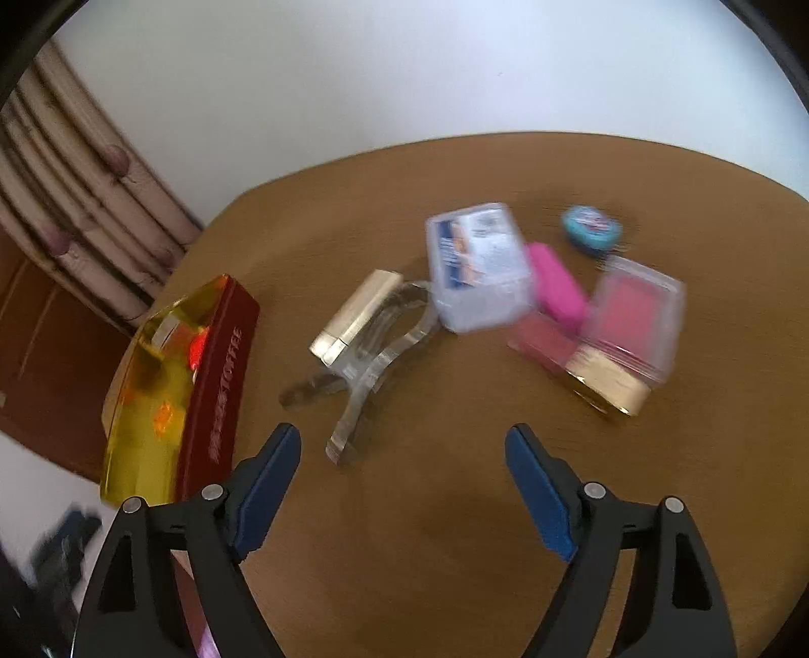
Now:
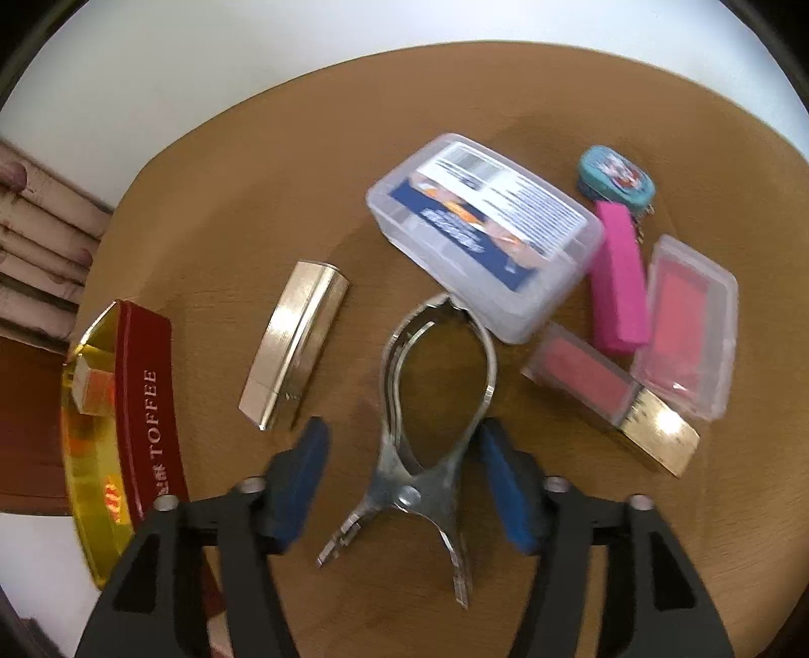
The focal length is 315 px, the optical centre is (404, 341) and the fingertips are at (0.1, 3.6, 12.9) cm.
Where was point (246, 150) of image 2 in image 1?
[344, 197]
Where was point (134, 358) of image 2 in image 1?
[228, 317]
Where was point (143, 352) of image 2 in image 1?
[236, 315]
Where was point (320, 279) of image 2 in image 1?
[386, 280]
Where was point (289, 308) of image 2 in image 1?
[360, 296]
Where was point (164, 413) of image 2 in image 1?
[242, 361]
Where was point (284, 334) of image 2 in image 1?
[353, 310]
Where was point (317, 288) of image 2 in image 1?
[382, 285]
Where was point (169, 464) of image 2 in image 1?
[231, 398]
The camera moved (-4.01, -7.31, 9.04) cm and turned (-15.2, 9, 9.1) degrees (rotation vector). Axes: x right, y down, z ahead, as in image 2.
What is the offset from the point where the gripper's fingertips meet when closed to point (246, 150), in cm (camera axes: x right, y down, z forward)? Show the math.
In image 1: (344, 197)
Lens distortion: too large to triangulate
Depth by eye ≈ 21.6 cm
Right of the camera ≈ -14.0 cm
Down from the camera ≈ -17.0 cm
From the fingertips = (right, down, depth) − fingertips = (-14.0, -17.0, 21.6) − (0.1, 3.6, 12.9) = (-14.1, -20.6, 8.7) cm
Would closing now pinch that exact spot? no
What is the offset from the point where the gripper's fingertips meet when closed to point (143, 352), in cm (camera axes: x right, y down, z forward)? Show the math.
In image 1: (236, 315)
Lens distortion: large, but it has little effect on this depth
With the camera's turn undone = (236, 315) rotated by (15.2, -9, -9.1) degrees = (145, 256)
Disparity in y = 256 − 352 = -96 px
Pixels from centre = 256 − 341 = -85 px
Depth = (focal length × move down − pixels from centre × move ahead) / disparity = (315 × (-7.31) − (-85) × 9.04) / (-96) = (-2302.65 − (-768.4)) / (-96) = -1534.25 / (-96) = 16.0 cm
Right of the camera ≈ -17.9 cm
Down from the camera ≈ 0.7 cm
From the fingertips = (right, down, depth) − fingertips = (-17.9, 0.7, 16.0) − (0.1, 3.6, 12.9) = (-18.0, -2.9, 3.1) cm
Would closing now pinch that exact spot? no
